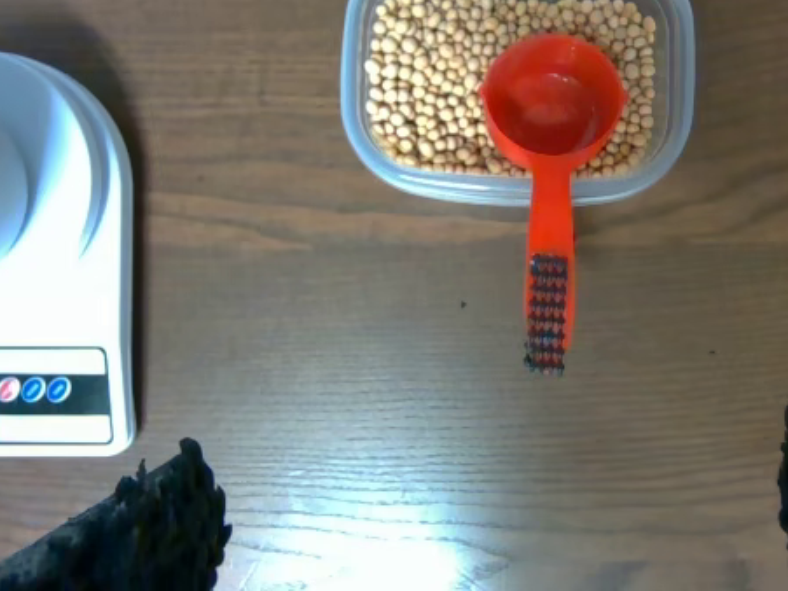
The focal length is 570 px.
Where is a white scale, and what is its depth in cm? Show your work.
Position in the image: (27, 320)
Opposite edges: (29, 60), (29, 455)
Size in the image = 455 - 60 = 395 px
Real size: about 21.5 cm
Depth = focal length * real size / size in the image = 570 * 21.5 / 395 = 31.0 cm
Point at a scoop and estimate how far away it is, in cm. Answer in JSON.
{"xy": [551, 91], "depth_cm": 27.3}
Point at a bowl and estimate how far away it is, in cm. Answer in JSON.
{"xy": [462, 189], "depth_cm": 25.3}
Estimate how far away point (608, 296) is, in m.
0.325
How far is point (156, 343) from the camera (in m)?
0.327
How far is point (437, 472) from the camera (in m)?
0.324
